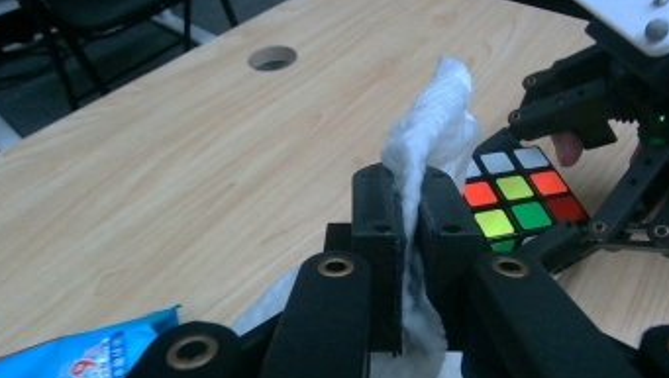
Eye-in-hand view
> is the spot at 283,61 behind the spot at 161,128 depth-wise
Yes.
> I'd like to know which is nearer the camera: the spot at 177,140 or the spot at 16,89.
The spot at 177,140.
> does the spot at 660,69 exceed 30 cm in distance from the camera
No.
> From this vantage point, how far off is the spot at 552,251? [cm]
18.0 cm.
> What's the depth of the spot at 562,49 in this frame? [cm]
40.4 cm.
